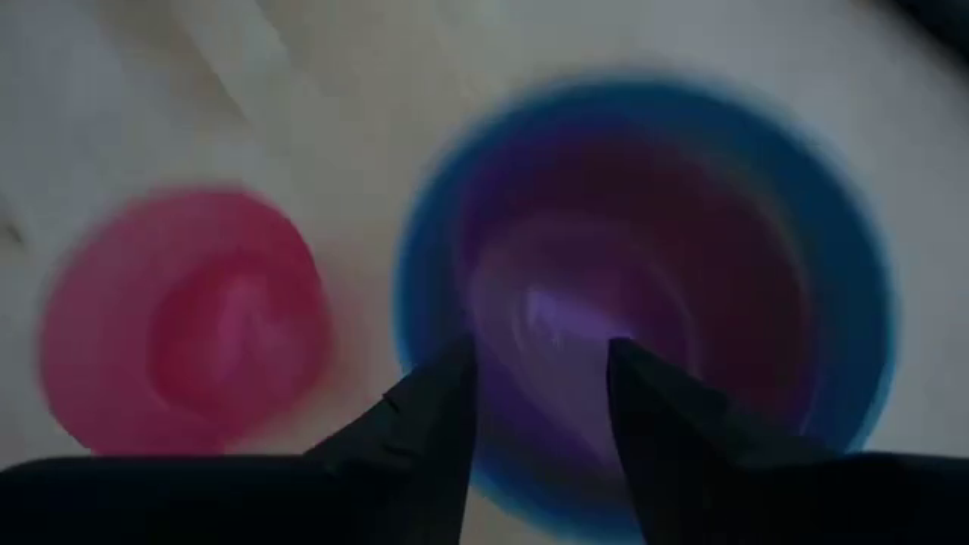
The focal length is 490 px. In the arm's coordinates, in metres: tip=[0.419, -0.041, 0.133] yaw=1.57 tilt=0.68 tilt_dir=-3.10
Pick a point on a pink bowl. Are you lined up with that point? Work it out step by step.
Pink bowl: at (190, 321)
Where the gripper would land if it went straight down: (517, 399)
Gap right in the picture ≈ -0.163 m
Gap up in the picture ≈ 0.037 m
Picture right, in the arm's axes = (cos(yaw), sin(yaw)) = (cos(1.57), sin(1.57)) = (0.001, 1.000)
Picture up, in the arm's axes = (-sin(yaw), cos(yaw)) = (-1.000, 0.001)
Move = gap right · picture right + gap up · picture up = -0.163 · (0.001, 1.000) + 0.037 · (-1.000, 0.001) = (-0.037, -0.163) m
New position = tip + move = (0.419, -0.041) + (-0.037, -0.163) = (0.382, -0.204) m
Length of the move = √((-0.037)² + (-0.163)²) = 0.167 m
Lined up (within 0.02 m)? 0.167 ≥ 0.02, so no
